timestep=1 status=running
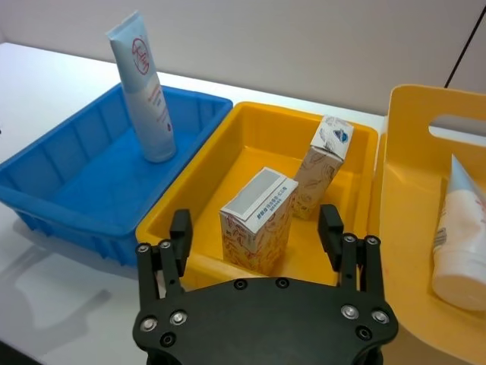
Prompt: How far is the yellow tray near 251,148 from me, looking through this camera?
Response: approximately 419 mm

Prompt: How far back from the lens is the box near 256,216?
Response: approximately 208 mm

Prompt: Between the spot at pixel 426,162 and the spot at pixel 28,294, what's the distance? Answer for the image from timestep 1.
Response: approximately 461 mm

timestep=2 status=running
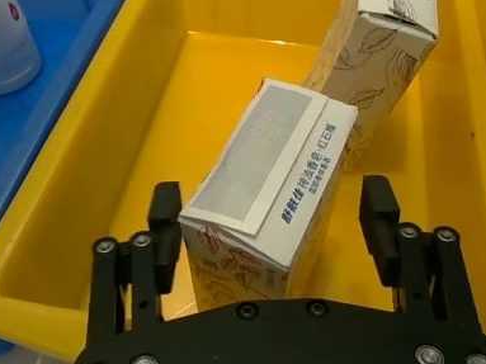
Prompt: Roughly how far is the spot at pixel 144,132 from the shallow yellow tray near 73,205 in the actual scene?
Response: approximately 80 mm

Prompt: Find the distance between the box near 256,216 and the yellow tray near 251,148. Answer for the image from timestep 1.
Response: approximately 222 mm

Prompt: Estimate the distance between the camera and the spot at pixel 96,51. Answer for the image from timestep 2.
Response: approximately 229 mm

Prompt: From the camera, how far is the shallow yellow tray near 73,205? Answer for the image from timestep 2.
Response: approximately 201 mm

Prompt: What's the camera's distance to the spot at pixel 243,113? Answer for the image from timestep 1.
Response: approximately 384 mm

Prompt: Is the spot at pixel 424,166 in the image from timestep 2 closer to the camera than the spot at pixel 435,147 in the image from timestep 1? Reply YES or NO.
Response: YES

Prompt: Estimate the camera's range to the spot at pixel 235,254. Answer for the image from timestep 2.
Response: approximately 146 mm

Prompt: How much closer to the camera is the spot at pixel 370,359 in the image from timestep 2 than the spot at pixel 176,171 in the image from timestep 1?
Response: 185 mm

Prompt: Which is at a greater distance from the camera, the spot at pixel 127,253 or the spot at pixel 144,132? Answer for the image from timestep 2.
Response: the spot at pixel 144,132

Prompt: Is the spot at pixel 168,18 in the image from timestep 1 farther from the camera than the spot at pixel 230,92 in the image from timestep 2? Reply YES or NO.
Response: YES

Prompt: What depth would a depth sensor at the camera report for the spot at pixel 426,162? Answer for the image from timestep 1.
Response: approximately 373 mm

